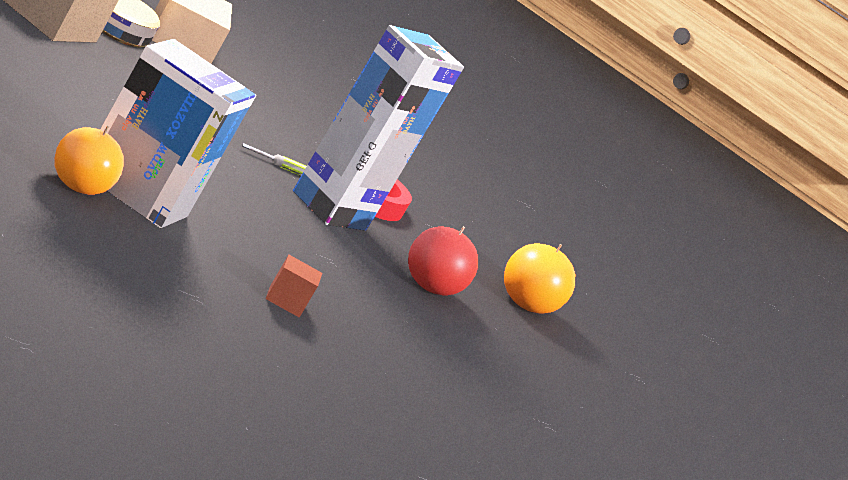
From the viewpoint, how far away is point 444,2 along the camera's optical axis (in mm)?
3815

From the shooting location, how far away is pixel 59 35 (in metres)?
2.71

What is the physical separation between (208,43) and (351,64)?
0.39m

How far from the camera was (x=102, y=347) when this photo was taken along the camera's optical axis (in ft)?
6.88

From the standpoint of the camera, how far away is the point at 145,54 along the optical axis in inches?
93.26

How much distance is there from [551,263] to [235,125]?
482 millimetres

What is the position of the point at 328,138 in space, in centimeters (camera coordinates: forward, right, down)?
(266.7, -10.7, -11.4)

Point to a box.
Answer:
[194, 24]

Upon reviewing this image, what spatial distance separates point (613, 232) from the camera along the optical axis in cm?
321.2

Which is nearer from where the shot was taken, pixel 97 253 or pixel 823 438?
pixel 97 253

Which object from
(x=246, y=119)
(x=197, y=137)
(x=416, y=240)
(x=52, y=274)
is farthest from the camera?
(x=246, y=119)

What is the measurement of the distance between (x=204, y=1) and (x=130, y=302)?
2.635 feet

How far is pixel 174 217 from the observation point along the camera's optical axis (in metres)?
2.42

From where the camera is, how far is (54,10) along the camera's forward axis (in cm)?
270.1

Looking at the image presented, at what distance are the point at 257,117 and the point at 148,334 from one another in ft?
2.36

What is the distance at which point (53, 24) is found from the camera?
2.70 meters

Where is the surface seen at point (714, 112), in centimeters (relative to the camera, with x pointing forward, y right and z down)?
(396.6, 48.6, -21.3)

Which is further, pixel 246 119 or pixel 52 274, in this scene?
pixel 246 119
